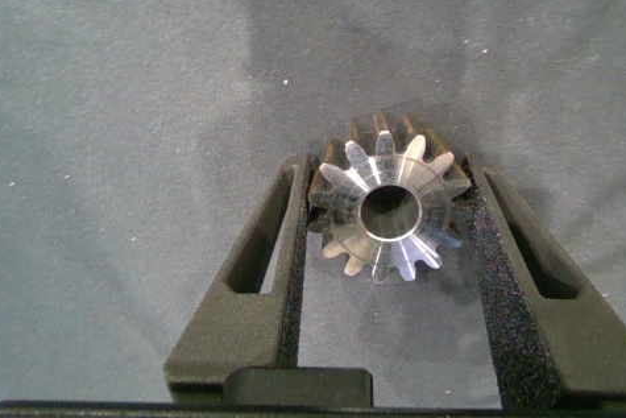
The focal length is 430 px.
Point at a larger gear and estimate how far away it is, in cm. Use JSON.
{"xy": [377, 187], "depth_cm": 12.0}
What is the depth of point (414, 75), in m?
0.123
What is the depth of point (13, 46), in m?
0.120
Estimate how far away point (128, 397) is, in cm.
16.5
